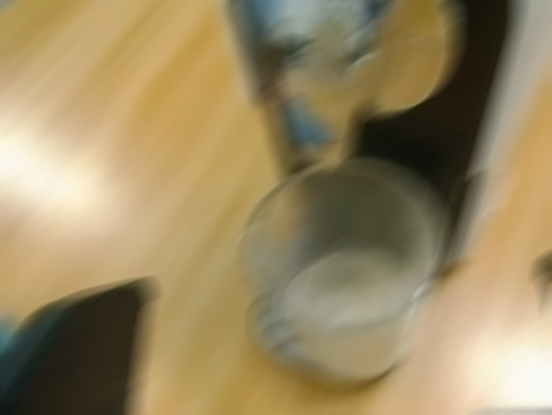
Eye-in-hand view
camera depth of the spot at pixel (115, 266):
0.33 m
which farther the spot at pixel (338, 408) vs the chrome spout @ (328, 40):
the spot at pixel (338, 408)
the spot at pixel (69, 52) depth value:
0.45 m
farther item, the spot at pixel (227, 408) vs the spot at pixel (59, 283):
the spot at pixel (59, 283)
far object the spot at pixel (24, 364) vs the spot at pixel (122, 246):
the spot at pixel (122, 246)
